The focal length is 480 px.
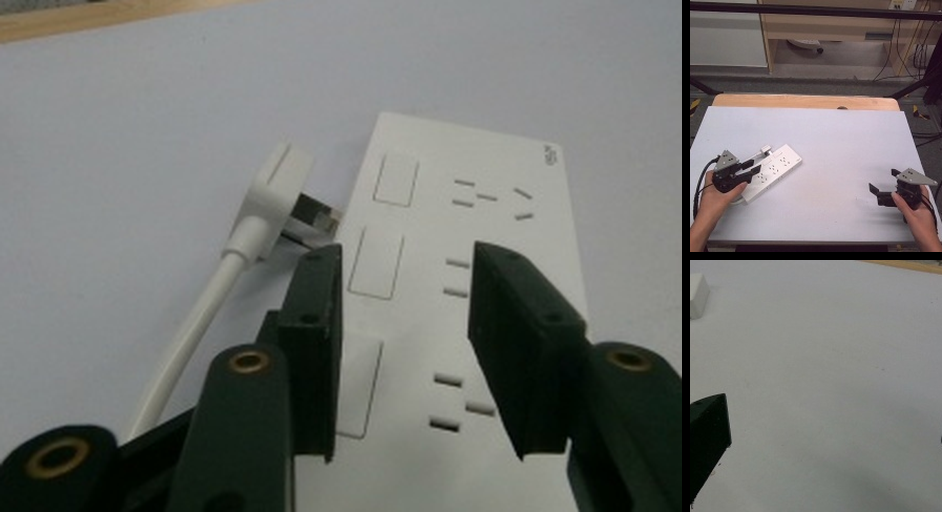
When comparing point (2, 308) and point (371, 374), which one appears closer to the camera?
point (371, 374)

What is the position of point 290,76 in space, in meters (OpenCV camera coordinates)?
(-0.030, -0.107, 0.285)

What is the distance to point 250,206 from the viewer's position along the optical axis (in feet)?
0.54

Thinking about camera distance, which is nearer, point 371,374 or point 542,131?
point 371,374

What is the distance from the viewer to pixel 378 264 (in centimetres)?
15.6

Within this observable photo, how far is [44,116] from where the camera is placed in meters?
0.24

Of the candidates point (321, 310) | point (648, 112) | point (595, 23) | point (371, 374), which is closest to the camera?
point (321, 310)

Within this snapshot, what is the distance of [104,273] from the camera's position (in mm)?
179

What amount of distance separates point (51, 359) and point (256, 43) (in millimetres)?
234

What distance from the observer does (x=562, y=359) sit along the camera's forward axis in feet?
0.23

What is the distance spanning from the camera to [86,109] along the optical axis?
0.815ft

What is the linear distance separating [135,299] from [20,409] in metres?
0.05

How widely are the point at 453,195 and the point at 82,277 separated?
0.461 ft

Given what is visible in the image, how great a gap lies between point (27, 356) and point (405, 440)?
0.12 meters

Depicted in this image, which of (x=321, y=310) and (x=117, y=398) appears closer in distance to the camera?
(x=321, y=310)

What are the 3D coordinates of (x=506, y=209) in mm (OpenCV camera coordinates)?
(63, -18, 179)

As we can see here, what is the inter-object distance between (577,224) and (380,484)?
0.16 m

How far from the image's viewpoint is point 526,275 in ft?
0.29

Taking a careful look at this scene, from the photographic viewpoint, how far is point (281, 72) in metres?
0.29

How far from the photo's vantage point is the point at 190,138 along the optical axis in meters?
0.24

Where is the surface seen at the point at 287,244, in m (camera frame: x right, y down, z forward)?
(-0.021, -0.005, 0.194)

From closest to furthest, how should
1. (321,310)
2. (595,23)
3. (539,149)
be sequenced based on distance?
(321,310) → (539,149) → (595,23)

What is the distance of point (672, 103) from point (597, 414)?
314 millimetres
